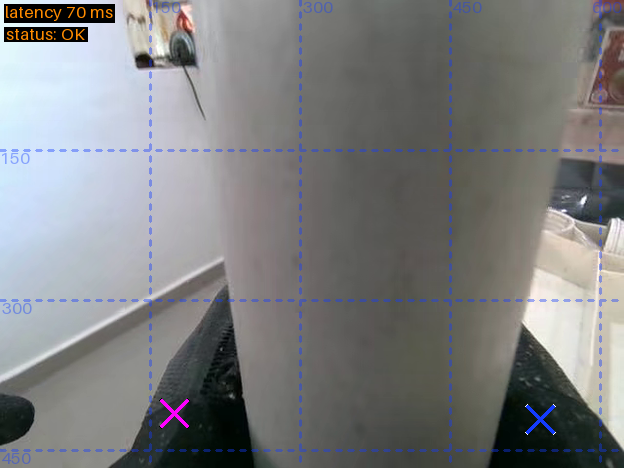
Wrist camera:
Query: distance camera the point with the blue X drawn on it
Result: About 0.059 m
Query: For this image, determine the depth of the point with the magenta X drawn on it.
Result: About 0.056 m
